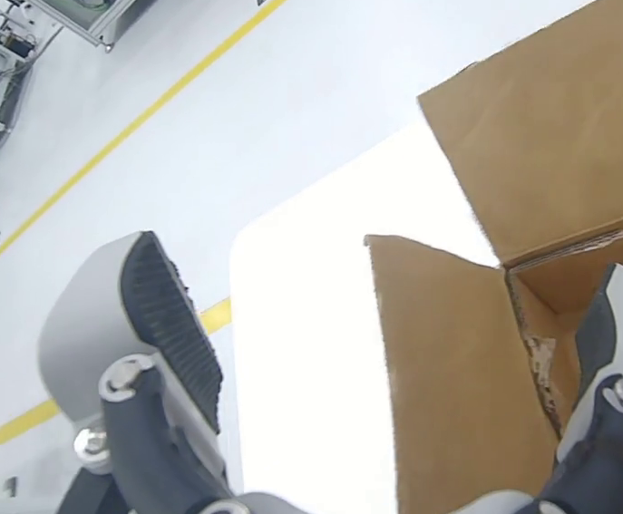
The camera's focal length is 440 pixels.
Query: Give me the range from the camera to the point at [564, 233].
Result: Its depth is about 9.3 in.
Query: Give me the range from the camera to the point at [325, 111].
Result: Its depth is about 63.4 in.
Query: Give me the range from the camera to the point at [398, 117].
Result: Its depth is about 54.3 in.
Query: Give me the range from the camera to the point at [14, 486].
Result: Its depth is about 84.5 in.
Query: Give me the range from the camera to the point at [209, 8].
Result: Its depth is about 97.2 in.
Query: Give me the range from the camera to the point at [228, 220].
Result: Its depth is about 69.4 in.
